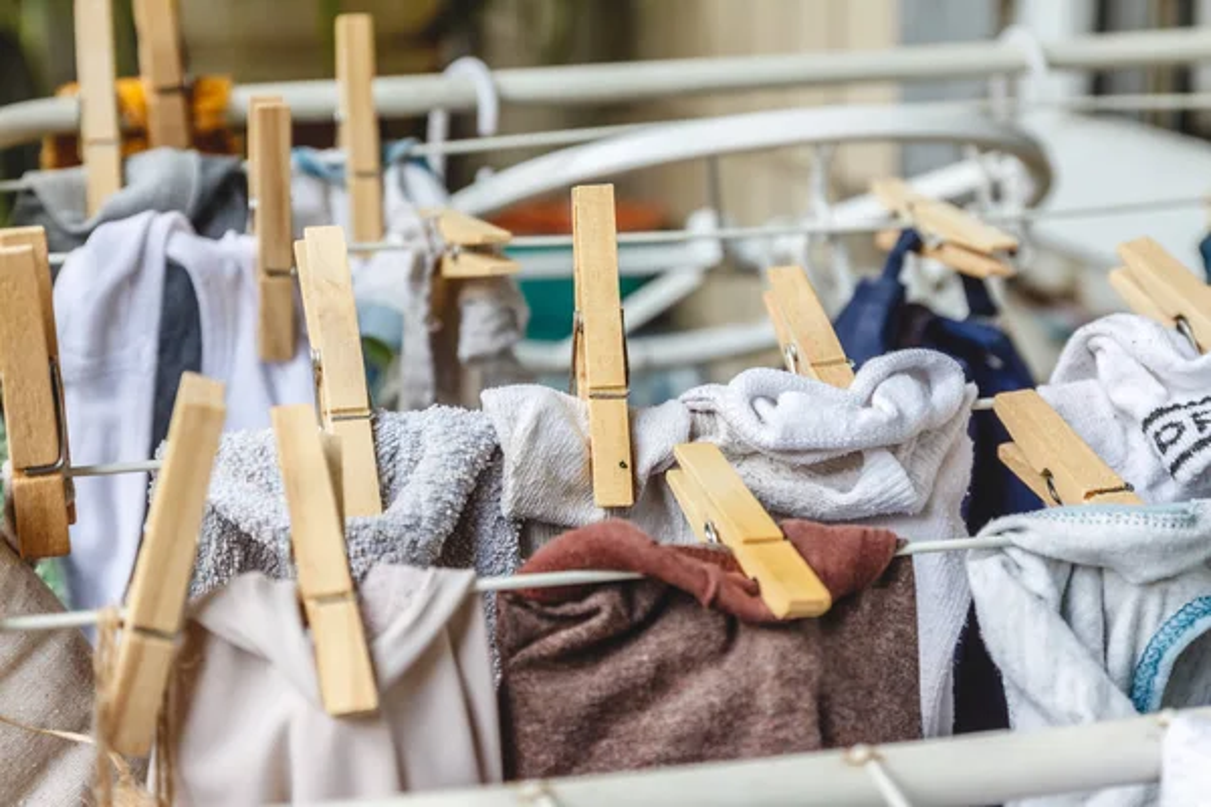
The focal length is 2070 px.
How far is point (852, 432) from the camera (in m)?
0.452
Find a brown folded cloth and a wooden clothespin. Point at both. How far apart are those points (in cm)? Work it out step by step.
Brown folded cloth: at (703, 654), depth ≈ 41.8 cm
Wooden clothespin: at (164, 563), depth ≈ 38.8 cm
Difference across the image ≈ 10.5 cm
Depth difference = 41.8 − 38.8 = 3.0 cm
Straight-line distance = √(difference across the image² + depth difference²) = √(10.5² + 3.0²) = 10.9 cm
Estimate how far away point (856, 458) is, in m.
0.463
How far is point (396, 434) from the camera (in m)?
0.457
